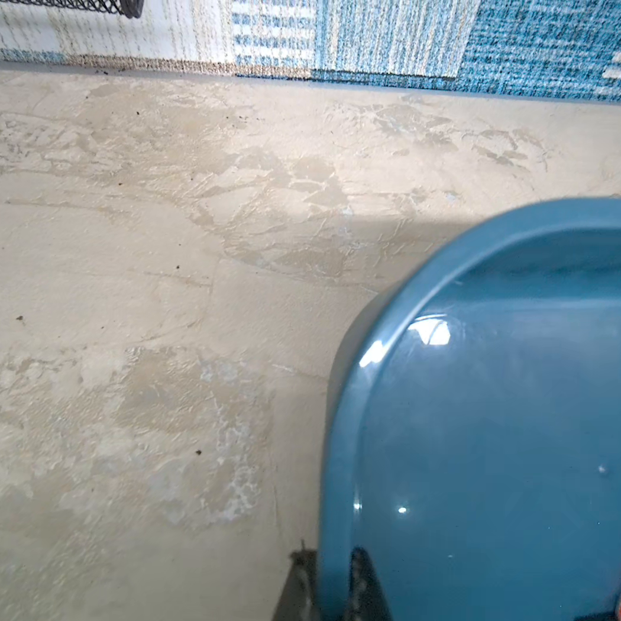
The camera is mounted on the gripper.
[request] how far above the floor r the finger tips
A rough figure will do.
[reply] roughly 3 inches
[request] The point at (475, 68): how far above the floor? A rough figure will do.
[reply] roughly 0 inches
